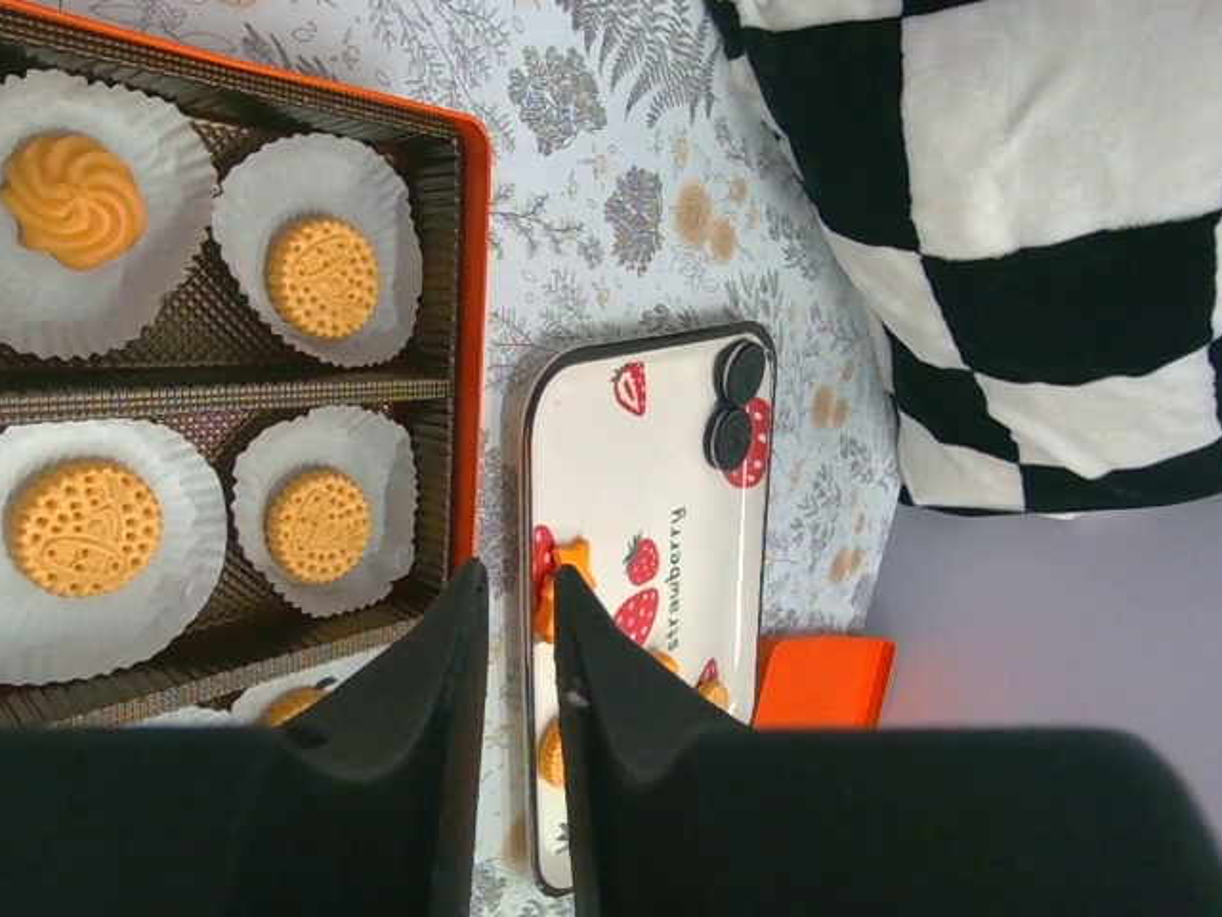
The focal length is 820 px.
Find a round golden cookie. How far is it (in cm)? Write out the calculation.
Position in the image: (83, 524)
Opposite edges: (84, 461), (84, 597)
Apparent size = 597 − 461 = 136 px
Physical size ≈ 4.8 cm
Distance from the camera = focal length × physical size ÷ apparent size = 820 × 4.8 ÷ 136 = 28.9 cm
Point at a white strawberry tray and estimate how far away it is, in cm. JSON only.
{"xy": [629, 491], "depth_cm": 52.6}
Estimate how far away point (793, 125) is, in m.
0.528
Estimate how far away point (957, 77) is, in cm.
44.3
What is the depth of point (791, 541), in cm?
72.0
